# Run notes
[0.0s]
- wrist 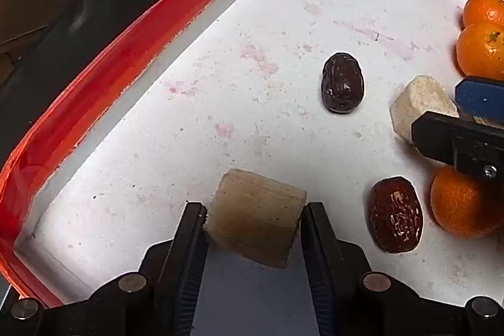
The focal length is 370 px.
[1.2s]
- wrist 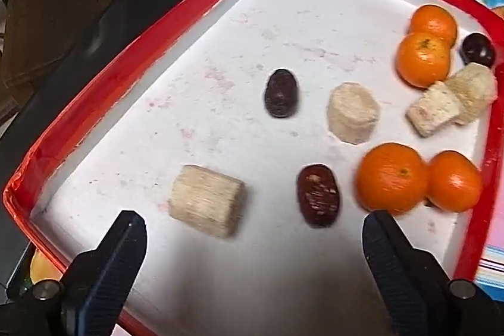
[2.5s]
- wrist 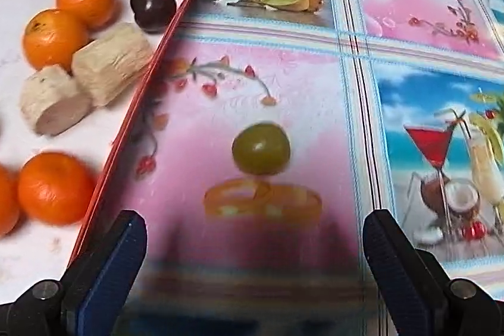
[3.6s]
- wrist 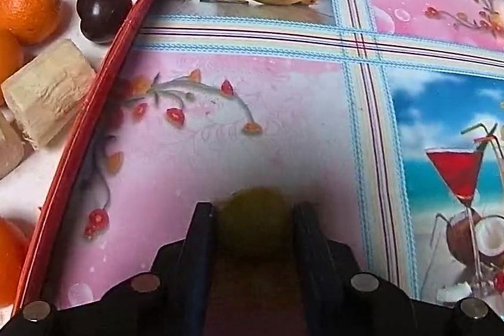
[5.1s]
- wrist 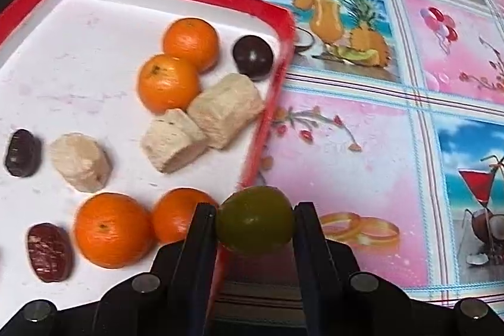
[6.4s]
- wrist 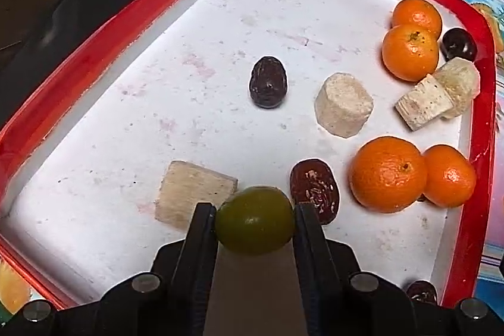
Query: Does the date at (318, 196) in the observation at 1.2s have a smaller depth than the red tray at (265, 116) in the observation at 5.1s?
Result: Yes.
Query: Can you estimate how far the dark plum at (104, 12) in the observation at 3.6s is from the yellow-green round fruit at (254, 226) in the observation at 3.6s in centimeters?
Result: 11.0 cm.
